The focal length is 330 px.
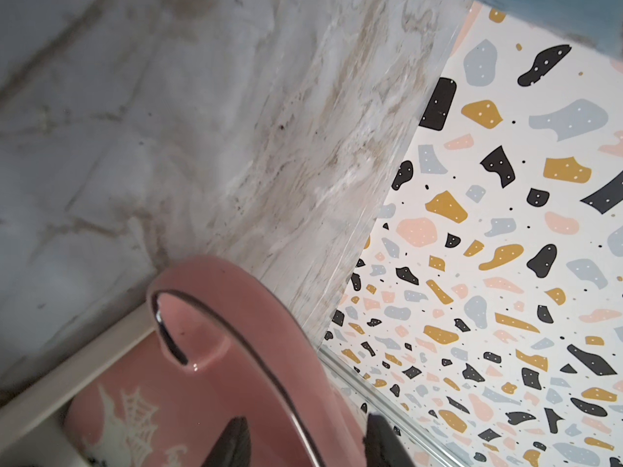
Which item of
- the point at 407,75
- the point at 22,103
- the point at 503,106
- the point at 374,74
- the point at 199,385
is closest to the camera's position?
the point at 22,103

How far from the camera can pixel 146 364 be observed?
0.111m

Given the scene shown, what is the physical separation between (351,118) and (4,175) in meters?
0.170

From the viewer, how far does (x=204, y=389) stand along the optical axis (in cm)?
10.9

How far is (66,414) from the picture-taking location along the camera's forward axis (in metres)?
0.118

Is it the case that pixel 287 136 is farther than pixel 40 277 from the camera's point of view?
Yes

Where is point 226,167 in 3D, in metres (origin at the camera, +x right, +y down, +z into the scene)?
(-0.033, -0.023, 0.127)

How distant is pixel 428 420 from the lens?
0.768 m

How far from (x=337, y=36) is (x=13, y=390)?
0.544 feet

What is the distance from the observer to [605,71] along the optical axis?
0.951ft

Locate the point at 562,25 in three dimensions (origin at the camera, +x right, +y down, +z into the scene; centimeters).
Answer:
(5.7, -4.4, 7.8)

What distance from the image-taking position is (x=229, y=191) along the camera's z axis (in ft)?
0.454

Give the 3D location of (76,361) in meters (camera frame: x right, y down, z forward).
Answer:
(-0.076, 0.039, 0.104)

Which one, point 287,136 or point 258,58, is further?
point 287,136

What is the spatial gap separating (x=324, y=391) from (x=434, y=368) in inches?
25.40

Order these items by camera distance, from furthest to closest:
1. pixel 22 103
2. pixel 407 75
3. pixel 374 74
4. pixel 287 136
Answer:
1. pixel 407 75
2. pixel 374 74
3. pixel 287 136
4. pixel 22 103

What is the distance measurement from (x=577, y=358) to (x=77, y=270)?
582mm

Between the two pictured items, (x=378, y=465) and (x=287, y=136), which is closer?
(x=378, y=465)

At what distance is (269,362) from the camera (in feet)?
0.274

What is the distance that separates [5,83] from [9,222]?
0.029m

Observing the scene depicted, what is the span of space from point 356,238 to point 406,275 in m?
0.178

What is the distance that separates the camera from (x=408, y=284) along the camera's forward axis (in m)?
0.571

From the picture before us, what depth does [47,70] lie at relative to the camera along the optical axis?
0.066 meters
